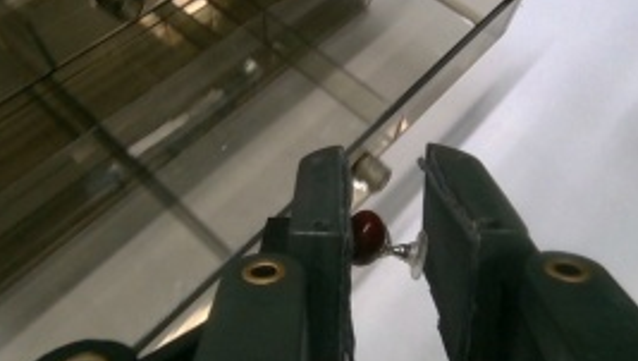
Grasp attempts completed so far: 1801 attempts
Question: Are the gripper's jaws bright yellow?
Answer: No, the jaws are dark grey or black.

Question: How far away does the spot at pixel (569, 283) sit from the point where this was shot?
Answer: 0.067 m

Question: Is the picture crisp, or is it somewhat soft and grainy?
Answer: The picture is somewhat soft and grainy.

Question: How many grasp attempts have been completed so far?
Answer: 1801 attempts have been completed so far.

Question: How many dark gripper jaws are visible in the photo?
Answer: Two jaws

